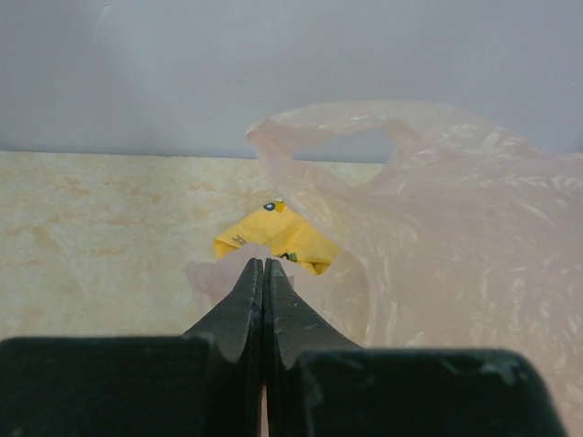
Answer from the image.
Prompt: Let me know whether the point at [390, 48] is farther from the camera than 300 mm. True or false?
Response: True

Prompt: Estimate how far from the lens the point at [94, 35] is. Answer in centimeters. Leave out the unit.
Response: 47.9

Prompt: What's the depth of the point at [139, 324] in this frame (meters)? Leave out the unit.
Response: 0.516

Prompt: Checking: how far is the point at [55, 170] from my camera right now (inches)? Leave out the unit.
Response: 24.0

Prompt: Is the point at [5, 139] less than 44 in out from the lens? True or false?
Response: True

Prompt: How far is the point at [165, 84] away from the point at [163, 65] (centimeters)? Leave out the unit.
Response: 3.1

